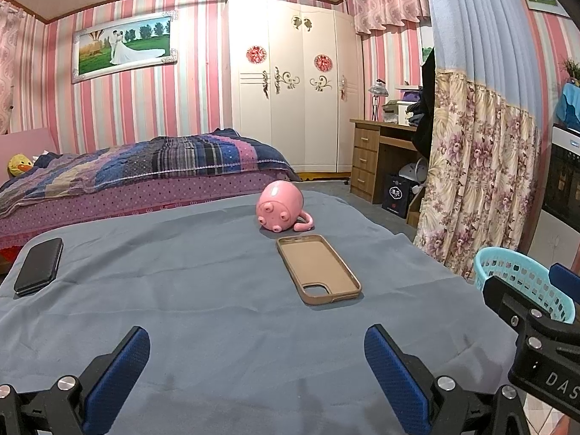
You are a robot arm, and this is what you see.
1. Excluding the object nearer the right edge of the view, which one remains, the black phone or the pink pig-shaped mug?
The black phone
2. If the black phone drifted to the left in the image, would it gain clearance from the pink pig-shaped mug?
Yes
